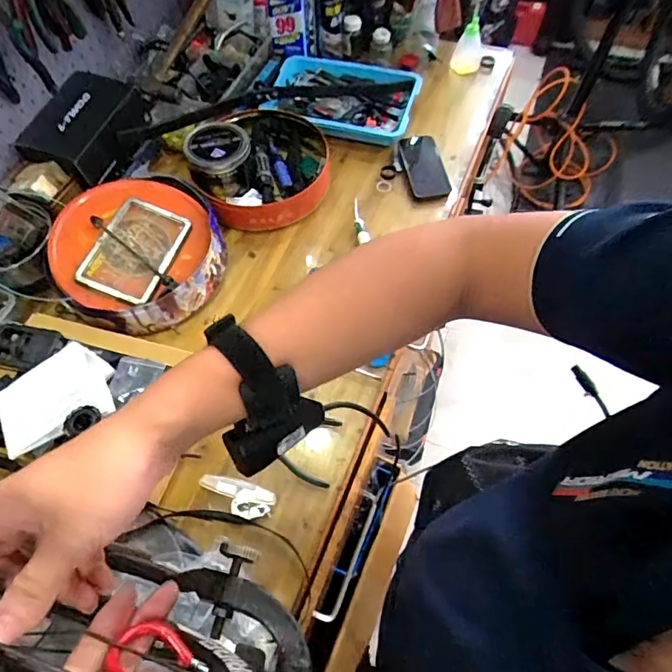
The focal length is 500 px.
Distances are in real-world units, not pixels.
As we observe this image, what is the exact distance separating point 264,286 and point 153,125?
425mm

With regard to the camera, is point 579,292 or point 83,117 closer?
point 579,292

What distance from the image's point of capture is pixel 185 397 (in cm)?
28.2

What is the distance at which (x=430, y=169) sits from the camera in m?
1.05

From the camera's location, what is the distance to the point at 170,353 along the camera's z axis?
76.5cm

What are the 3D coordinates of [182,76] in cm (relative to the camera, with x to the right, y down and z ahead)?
(-34.6, -58.5, 112.6)

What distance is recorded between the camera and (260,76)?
3.653ft

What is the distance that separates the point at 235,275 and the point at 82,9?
1.841 feet

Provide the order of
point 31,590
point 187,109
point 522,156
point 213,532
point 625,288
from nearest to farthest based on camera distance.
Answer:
point 31,590 < point 625,288 < point 213,532 < point 187,109 < point 522,156

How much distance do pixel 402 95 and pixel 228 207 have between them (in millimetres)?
539

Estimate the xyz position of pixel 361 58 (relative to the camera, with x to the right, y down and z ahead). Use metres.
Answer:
(0.063, -0.692, 1.257)

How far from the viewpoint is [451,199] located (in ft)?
3.40

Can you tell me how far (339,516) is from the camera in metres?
0.72

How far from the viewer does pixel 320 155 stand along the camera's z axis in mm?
1092

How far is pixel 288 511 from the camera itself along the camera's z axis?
2.303 ft

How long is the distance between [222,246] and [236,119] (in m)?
0.34

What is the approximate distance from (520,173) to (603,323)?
2.35 m

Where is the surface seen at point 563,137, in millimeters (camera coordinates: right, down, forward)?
(1036, -902, 2309)

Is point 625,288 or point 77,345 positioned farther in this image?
point 77,345

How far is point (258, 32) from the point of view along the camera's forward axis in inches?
46.59

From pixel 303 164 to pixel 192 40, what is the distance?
16.59 inches

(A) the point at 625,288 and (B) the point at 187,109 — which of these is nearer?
(A) the point at 625,288

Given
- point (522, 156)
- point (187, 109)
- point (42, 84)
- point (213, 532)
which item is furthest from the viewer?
point (522, 156)
